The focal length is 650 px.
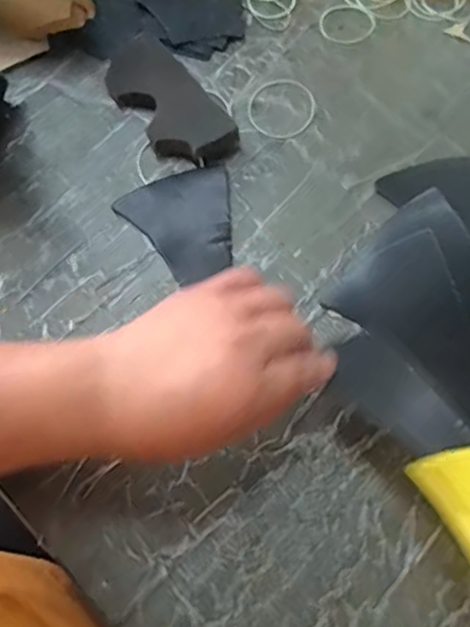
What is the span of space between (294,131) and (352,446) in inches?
9.10

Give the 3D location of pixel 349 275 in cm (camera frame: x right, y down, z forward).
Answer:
(7.8, -2.7, 44.3)

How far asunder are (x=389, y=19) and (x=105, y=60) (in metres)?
0.24

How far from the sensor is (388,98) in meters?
0.49

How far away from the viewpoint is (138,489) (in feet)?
1.33

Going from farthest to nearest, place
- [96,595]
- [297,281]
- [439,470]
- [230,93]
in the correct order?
[230,93] > [297,281] > [96,595] > [439,470]

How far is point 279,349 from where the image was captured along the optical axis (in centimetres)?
33.6

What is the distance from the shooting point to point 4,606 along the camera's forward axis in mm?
396

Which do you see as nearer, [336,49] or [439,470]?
[439,470]

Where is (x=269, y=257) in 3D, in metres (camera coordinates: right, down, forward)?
(0.024, -0.040, 0.453)

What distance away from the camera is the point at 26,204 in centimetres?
47.3

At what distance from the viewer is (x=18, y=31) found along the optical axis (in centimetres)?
49.0

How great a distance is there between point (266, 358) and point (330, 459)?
0.11m

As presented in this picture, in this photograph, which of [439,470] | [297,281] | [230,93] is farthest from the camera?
[230,93]

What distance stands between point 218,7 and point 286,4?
59mm

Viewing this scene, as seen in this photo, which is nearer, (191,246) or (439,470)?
(439,470)

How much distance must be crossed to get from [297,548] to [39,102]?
0.37 m

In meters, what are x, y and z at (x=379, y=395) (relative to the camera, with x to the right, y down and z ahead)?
(0.089, 0.048, 0.416)

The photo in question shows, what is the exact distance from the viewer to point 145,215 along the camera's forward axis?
0.46 meters

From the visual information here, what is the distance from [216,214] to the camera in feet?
1.51

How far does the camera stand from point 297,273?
0.45 metres

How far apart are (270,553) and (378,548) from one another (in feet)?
0.20

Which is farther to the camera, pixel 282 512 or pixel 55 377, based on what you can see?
pixel 282 512
